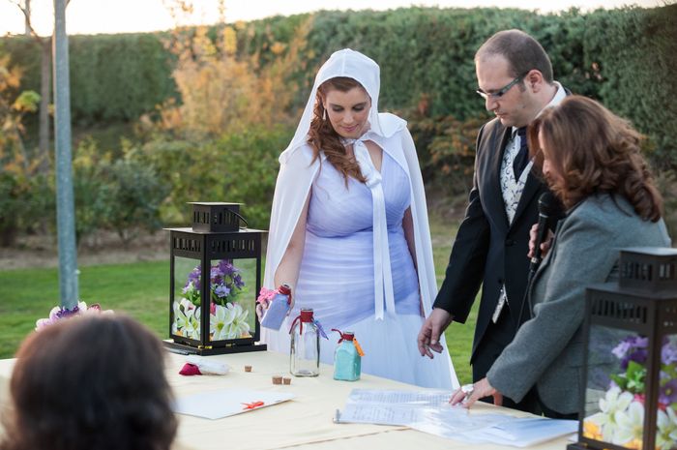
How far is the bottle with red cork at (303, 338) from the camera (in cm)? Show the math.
Edge pixels: (305, 308), (304, 377)
Real span ≈ 22.8 cm
Apparent span = √((305 - 304)² + (377 - 308)²) = 69 px
Focal length ≈ 1010 px
Depth = focal length × real span / apparent span = 1010 × 22.8 / 69 = 333.7 cm
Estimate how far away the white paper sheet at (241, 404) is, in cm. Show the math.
Edge pixels: (176, 408), (293, 398)
Real span ≈ 34.4 cm
Apparent span = √((293 - 176)² + (408 - 398)²) = 117 px
Depth = focal length × real span / apparent span = 1010 × 34.4 / 117 = 297.0 cm
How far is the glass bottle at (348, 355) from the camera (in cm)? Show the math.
Edge pixels: (348, 331), (348, 381)
Real span ≈ 16.2 cm
Apparent span = 381 - 331 = 50 px
Depth = focal length × real span / apparent span = 1010 × 16.2 / 50 = 327.2 cm
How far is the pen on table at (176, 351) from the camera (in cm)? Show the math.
Edge pixels: (166, 349), (189, 353)
Real span ≈ 9.0 cm
Apparent span = √((189 - 166)² + (353 - 349)²) = 23 px
Depth = focal length × real span / apparent span = 1010 × 9.0 / 23 = 395.2 cm
